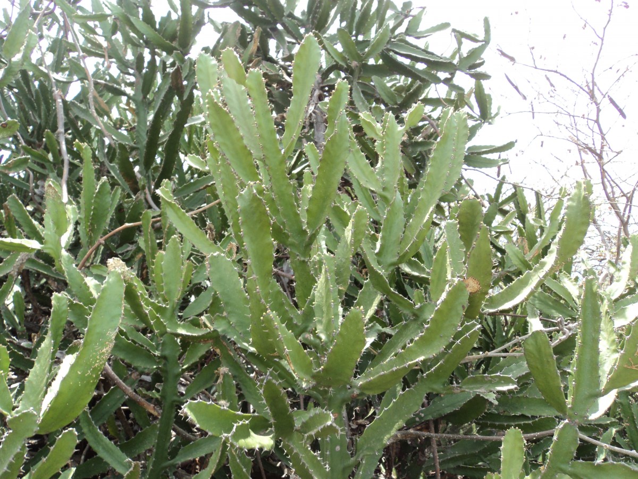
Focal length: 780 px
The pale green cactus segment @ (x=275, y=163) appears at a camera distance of 102.0 cm.
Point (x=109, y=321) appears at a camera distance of 90.7 cm.
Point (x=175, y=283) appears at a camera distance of 111.8 cm.
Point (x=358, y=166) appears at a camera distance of 118.9 cm.
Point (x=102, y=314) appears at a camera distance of 90.7 cm.
